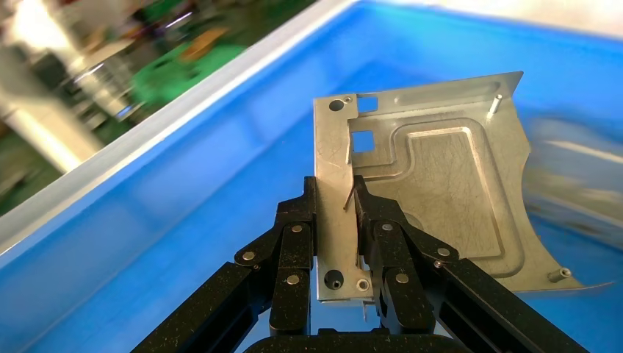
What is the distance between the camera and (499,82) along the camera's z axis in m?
0.185

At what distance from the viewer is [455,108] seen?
0.195 m

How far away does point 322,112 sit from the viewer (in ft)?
0.617
